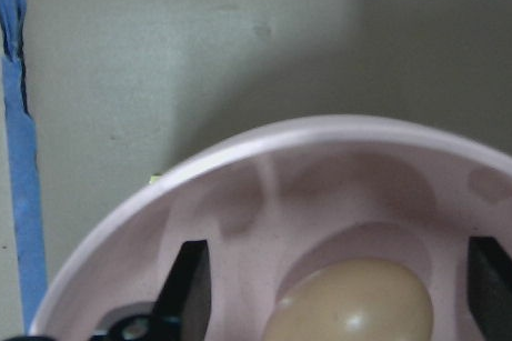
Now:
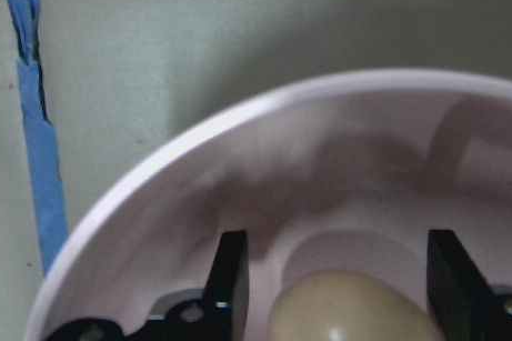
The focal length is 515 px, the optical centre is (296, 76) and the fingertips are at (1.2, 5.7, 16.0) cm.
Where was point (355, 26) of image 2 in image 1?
[318, 42]
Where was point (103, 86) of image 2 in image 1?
[81, 84]
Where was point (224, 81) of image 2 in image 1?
[195, 86]
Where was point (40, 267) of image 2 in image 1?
[15, 250]
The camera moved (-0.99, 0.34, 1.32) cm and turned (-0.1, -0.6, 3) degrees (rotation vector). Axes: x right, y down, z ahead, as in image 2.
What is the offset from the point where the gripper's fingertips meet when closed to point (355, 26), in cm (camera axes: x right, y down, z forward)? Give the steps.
In image 1: (318, 42)
Lens distortion: small
Without the rotation = (318, 42) rotated by (0.1, 0.6, -3) degrees = (322, 40)
Disparity in x = 322 - 355 = -33 px
Pixels from centre = 322 - 296 = 26 px
Depth = (focal length * move right - pixels from centre * move ahead) / disparity = (515 * (-0.99) - 26 * 1.32) / (-33) = (-509.85 - 34.32) / (-33) = -544.17 / (-33) = 16.5 cm
Right of the camera = (x - centre x) * depth / focal length = (355 - 296) * 16.5 / 515 = 1.9 cm
Down from the camera = (y - centre y) * depth / focal length = (26 - 76) * 16.5 / 515 = -1.6 cm
From the fingertips = (right, down, depth) - fingertips = (1.9, -1.6, 16.5) - (1.2, 5.7, 16.0) = (0.7, -7.3, 0.5) cm
Between the fingers? no
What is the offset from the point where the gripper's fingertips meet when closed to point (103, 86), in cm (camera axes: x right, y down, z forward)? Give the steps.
In image 1: (81, 84)
Lens distortion: small
Without the rotation = (81, 84) rotated by (0.1, 0.6, -3) degrees = (88, 94)
Disparity in x = 88 - 103 = -15 px
Pixels from centre = 88 - 296 = -208 px
Depth = (focal length * move right - pixels from centre * move ahead) / disparity = (515 * (-0.99) - (-208) * 1.32) / (-15) = (-509.85 - (-274.56)) / (-15) = -235.29 / (-15) = 15.7 cm
Right of the camera = (x - centre x) * depth / focal length = (103 - 296) * 15.7 / 515 = -5.9 cm
Down from the camera = (y - centre y) * depth / focal length = (86 - 76) * 15.7 / 515 = 0.3 cm
From the fingertips = (right, down, depth) - fingertips = (-5.9, 0.3, 15.7) - (1.2, 5.7, 16.0) = (-7.1, -5.4, -0.3) cm
Between the fingers? no
